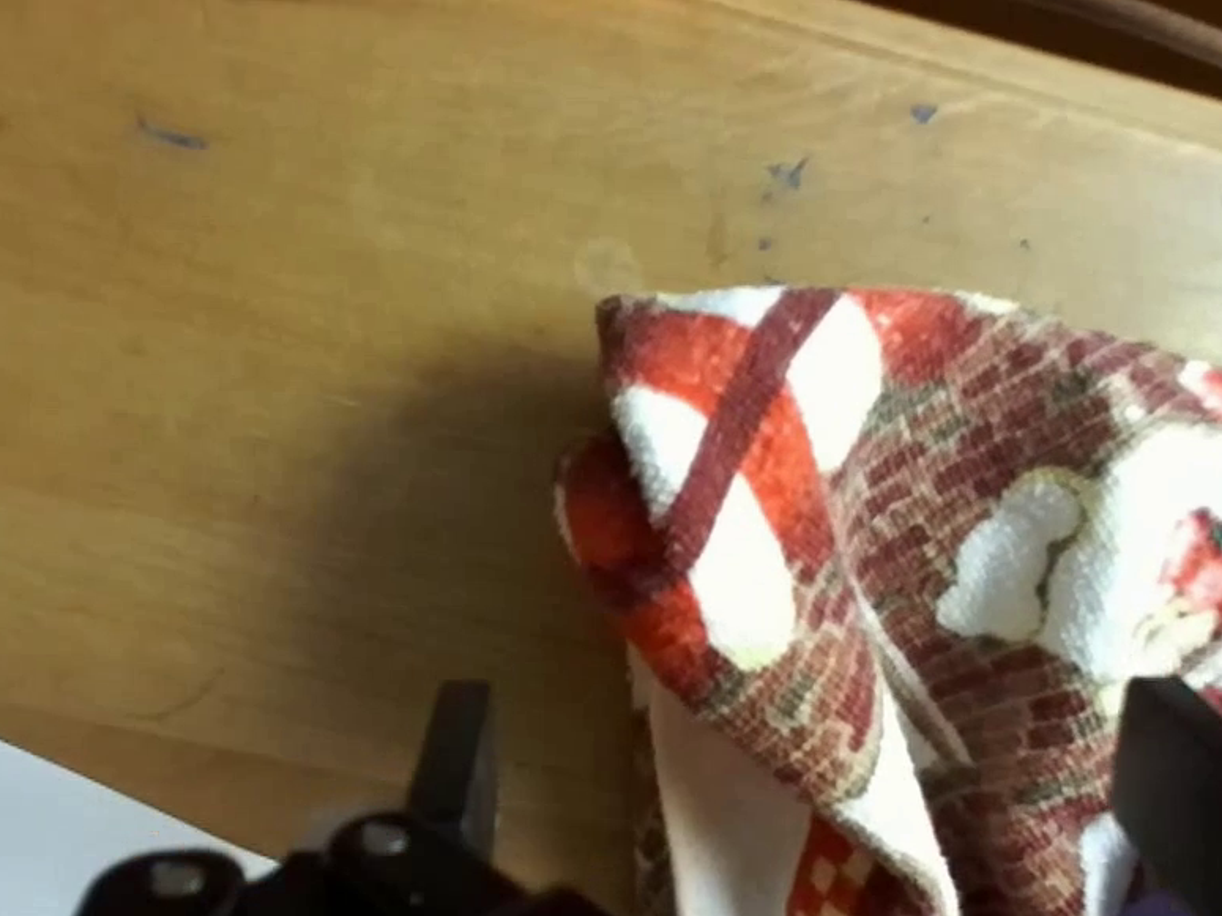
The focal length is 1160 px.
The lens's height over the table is 10.0 inches.
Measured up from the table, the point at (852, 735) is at 2.4 inches.
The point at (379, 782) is 0.0 inches above the table.
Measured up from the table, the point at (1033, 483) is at 1.2 inches.
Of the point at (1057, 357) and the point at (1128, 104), the point at (1128, 104) is lower.
